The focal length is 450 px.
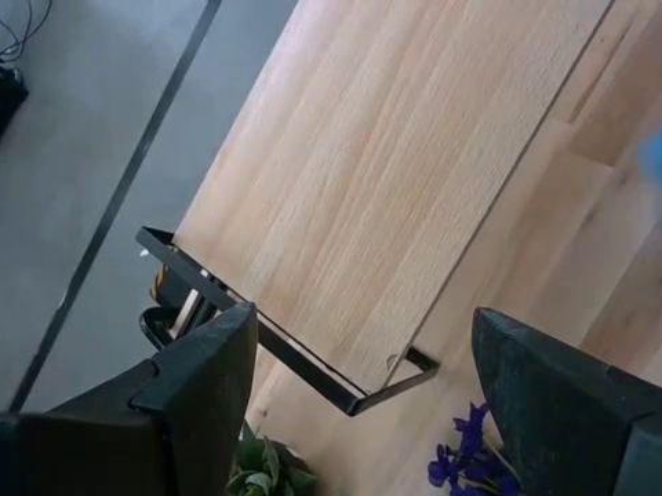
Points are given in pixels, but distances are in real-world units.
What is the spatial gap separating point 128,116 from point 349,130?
6.374 feet

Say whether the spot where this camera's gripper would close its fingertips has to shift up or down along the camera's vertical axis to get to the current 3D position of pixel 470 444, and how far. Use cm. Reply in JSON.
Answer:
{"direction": "down", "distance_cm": 12.7}

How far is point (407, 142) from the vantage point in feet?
0.894

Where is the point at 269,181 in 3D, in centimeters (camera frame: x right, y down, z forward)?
(-4.3, -4.7, 31.3)

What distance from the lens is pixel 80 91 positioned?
2.114 meters

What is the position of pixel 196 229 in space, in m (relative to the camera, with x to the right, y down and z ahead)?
(-0.101, -0.014, 0.335)

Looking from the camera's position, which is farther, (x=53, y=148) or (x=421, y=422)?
(x=53, y=148)

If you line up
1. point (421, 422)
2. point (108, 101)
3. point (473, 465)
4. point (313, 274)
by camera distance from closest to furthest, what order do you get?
point (313, 274)
point (473, 465)
point (421, 422)
point (108, 101)

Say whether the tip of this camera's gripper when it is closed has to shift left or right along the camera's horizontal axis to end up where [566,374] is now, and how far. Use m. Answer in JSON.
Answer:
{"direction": "right", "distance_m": 0.028}

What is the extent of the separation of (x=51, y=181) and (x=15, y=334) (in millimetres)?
742

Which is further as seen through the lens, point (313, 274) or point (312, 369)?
point (313, 274)

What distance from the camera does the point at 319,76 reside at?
30.8cm

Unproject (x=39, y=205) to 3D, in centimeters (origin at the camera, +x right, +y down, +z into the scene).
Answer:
(-140.7, -20.3, 213.8)

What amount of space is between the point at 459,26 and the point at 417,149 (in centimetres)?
7.9

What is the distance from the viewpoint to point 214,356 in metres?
0.077

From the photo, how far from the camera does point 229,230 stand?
1.054 feet

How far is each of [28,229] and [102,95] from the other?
2.458 feet

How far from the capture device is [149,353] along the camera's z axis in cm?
169.6

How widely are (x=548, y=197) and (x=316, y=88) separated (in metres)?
0.211

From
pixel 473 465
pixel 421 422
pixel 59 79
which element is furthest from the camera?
pixel 59 79

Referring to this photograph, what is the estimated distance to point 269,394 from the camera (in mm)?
457

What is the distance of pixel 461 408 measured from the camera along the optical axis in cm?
37.4

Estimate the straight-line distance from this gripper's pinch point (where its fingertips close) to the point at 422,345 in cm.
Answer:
30.3

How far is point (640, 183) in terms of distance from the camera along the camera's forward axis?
34.2 centimetres

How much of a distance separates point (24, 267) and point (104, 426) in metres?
2.531

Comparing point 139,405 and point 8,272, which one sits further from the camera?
point 8,272

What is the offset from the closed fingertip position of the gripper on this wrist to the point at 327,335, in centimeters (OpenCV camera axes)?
(-1.2, 3.4, 16.6)
